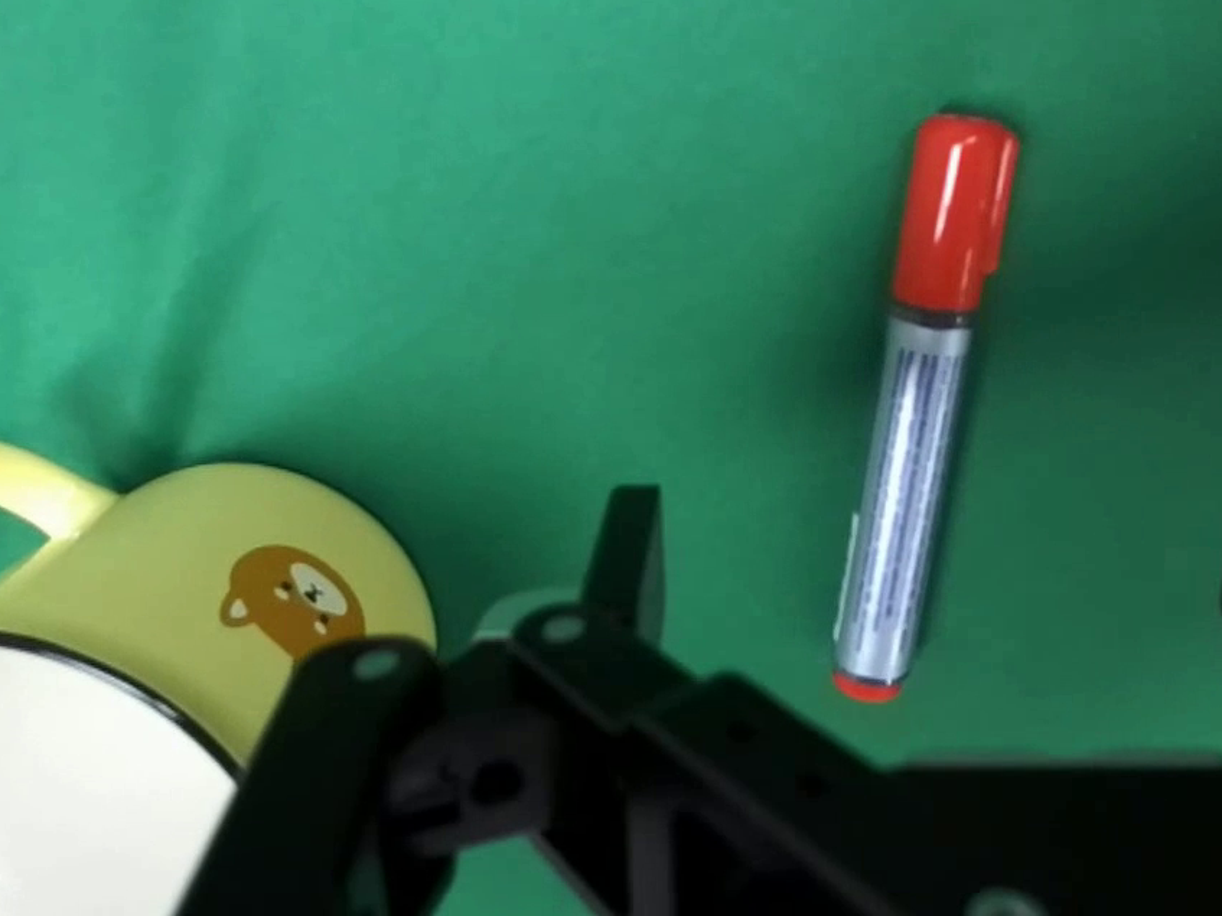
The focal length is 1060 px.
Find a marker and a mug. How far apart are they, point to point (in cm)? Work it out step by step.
Marker: pixel (963, 168), depth ≈ 19.6 cm
Mug: pixel (46, 719), depth ≈ 17.7 cm
Difference across the image ≈ 18.4 cm
Depth difference = 19.6 − 17.7 = 1.9 cm
Straight-line distance = √(difference across the image² + depth difference²) = √(18.4² + 1.9²) = 18.5 cm
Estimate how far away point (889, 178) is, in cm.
21.3
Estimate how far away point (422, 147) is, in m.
0.220
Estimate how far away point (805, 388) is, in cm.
23.0
